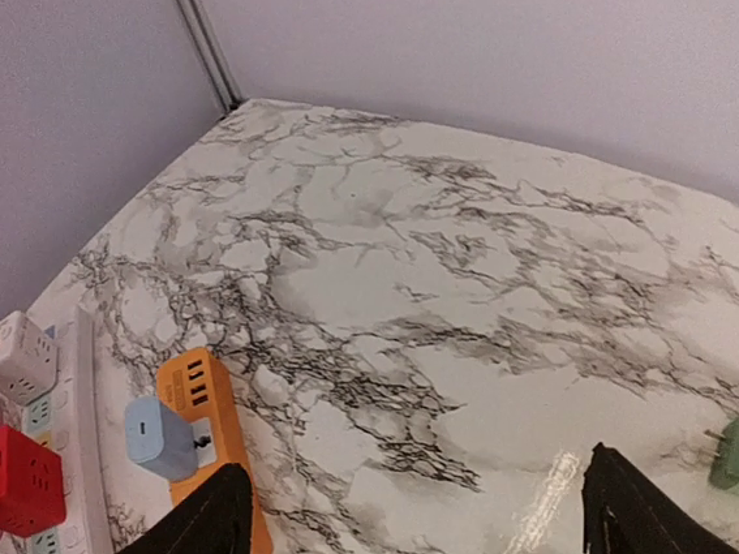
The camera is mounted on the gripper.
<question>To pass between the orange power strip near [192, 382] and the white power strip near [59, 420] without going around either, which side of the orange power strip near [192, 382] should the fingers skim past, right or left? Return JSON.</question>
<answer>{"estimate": "left"}</answer>
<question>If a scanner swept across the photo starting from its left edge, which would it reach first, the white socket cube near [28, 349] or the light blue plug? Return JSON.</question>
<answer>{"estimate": "the white socket cube"}</answer>
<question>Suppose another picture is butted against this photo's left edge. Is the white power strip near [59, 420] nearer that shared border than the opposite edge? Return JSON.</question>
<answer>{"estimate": "yes"}</answer>
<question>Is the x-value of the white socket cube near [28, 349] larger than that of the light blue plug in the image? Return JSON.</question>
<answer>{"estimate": "no"}</answer>
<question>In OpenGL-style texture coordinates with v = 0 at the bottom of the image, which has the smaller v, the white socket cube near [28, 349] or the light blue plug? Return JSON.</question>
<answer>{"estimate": "the light blue plug"}</answer>
